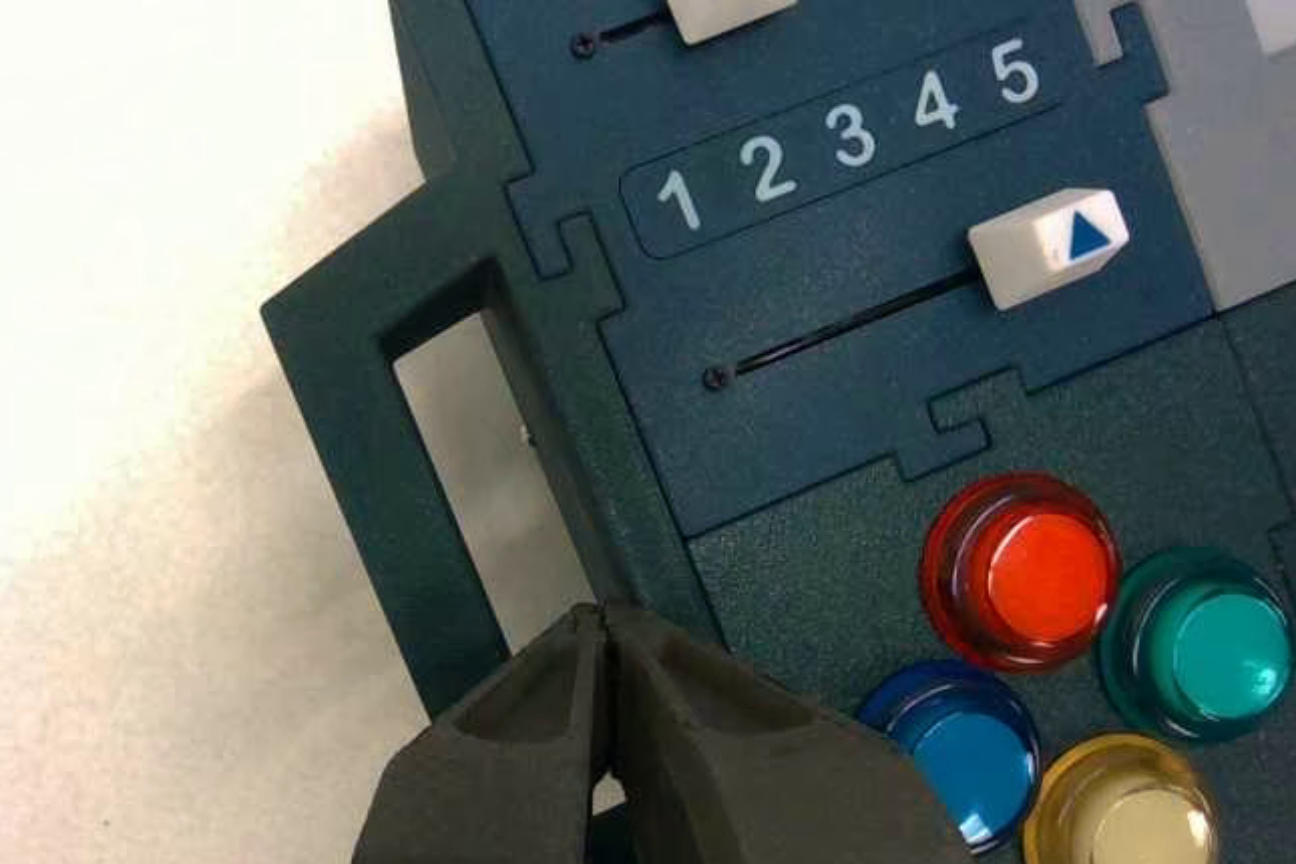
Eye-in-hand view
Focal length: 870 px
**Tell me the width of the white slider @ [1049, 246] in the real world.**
About 1.3 cm

